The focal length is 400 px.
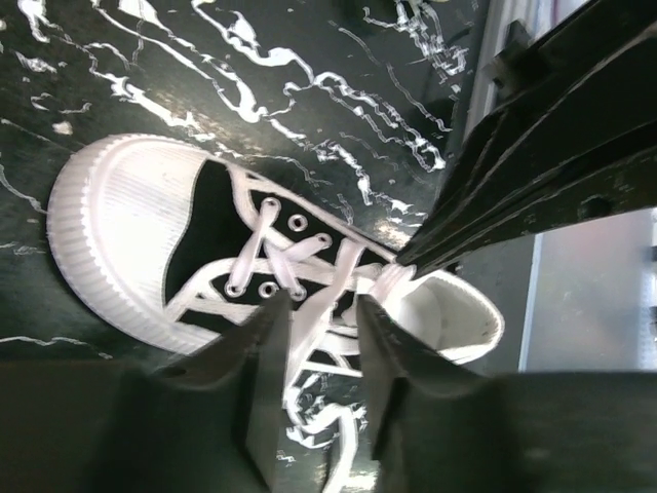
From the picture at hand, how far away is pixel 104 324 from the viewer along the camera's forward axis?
7.52 inches

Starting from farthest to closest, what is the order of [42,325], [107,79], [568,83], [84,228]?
[107,79]
[42,325]
[84,228]
[568,83]

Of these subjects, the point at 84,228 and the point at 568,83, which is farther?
the point at 84,228

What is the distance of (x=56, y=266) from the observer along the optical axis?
0.596ft

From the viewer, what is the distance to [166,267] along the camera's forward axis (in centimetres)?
17.2

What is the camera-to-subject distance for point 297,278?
0.190 metres

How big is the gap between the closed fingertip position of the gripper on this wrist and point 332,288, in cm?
3.7

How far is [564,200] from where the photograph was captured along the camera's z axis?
133 millimetres

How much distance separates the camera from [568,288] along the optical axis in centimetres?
47.9

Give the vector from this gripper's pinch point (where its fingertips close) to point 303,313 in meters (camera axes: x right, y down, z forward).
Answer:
(-0.010, 0.010, 0.036)

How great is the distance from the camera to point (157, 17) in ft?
0.715

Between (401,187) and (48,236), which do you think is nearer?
(48,236)

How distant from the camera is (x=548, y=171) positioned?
0.429ft

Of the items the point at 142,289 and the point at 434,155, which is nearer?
the point at 142,289

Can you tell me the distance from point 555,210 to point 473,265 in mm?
242

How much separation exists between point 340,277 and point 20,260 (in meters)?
0.142

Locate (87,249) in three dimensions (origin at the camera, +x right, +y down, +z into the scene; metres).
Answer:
(-0.095, 0.000, 0.156)

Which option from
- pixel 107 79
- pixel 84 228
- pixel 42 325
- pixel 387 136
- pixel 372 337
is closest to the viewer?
pixel 372 337

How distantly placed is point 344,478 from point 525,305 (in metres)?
0.262

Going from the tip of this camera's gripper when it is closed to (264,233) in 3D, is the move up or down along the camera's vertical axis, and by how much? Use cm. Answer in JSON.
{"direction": "up", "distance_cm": 2.7}

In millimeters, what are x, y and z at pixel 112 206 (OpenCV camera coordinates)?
(-87, -17, 159)

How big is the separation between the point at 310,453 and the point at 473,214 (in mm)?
188

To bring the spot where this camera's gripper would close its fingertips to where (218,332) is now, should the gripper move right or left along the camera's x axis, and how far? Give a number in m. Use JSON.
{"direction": "left", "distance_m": 0.050}

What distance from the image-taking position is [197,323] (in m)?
0.181

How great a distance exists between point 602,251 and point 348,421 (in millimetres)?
473

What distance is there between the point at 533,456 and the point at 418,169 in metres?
0.324

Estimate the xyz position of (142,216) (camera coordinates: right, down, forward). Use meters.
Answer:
(-0.078, -0.014, 0.166)
